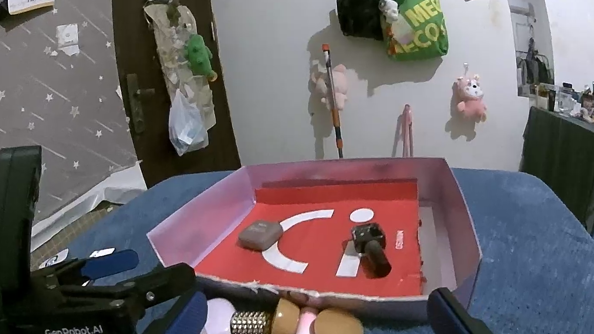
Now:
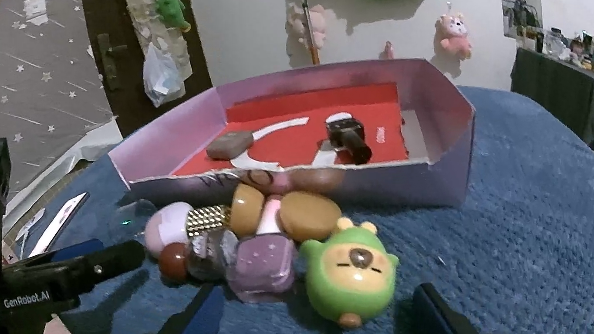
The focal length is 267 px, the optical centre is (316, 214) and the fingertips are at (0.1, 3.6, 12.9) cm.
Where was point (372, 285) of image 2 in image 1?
out of view
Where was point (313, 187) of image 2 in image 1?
[342, 306]
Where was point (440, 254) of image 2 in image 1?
out of view
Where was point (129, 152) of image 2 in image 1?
[166, 234]
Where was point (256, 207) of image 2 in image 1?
[294, 320]
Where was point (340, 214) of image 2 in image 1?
[363, 333]
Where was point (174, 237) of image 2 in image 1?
out of view
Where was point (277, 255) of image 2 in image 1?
out of view
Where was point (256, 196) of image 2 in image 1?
[293, 310]
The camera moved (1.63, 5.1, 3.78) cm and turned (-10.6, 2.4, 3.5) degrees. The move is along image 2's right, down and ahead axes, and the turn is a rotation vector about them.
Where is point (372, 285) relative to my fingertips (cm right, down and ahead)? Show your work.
Match in image 1: out of view, so can't triangulate
Depth ≈ 10.2 cm
Right of the camera = (x - centre x) * depth / focal length = (372 - 316) * 10.2 / 267 = 2.1 cm
Down from the camera = (y - centre y) * depth / focal length = (285 - 214) * 10.2 / 267 = 2.7 cm
From the fingertips = (right, down, depth) - fingertips = (2.1, 2.7, 10.2) - (0.1, 3.6, 12.9) = (2.0, -0.9, -2.7) cm
Would closing now pinch that exact spot? maybe
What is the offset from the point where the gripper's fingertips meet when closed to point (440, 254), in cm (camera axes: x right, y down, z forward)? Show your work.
Match in image 1: out of view, so can't triangulate
Depth ≈ 13.9 cm
Right of the camera ≈ 7.1 cm
Down from the camera ≈ 2.3 cm
From the fingertips = (right, down, depth) - fingertips = (7.1, 2.3, 13.9) - (0.1, 3.6, 12.9) = (7.0, -1.3, 1.0) cm
Would closing now pinch that exact spot? no
